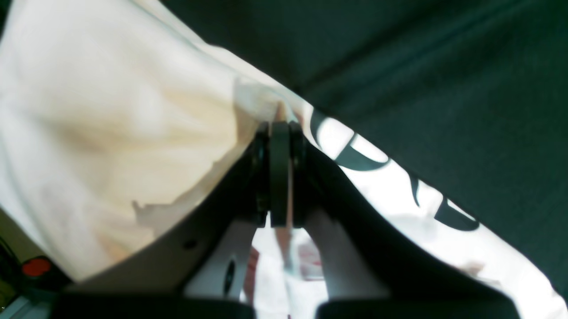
Is distance camera to the surface at (99, 68) smaller than 2.4 inches? (yes/no)
=> no
does the camera sit more than 4 inches from the surface at (378, 113)
(yes/no)
=> yes
What is the depth value of the surface at (125, 94)?
=> roughly 5.8 inches
Give me the range from the camera to the surface at (155, 141).
=> roughly 6.0 inches
Depth of the surface at (476, 248) from the viewer?
=> roughly 6.2 inches
Please give distance of the surface at (155, 141) from the surface at (99, 68).
=> roughly 2.1 inches
How far from the camera would you say the surface at (518, 139) is?
=> roughly 5.4 inches
What's the range from the camera to the surface at (542, 265)?
=> roughly 6.2 inches
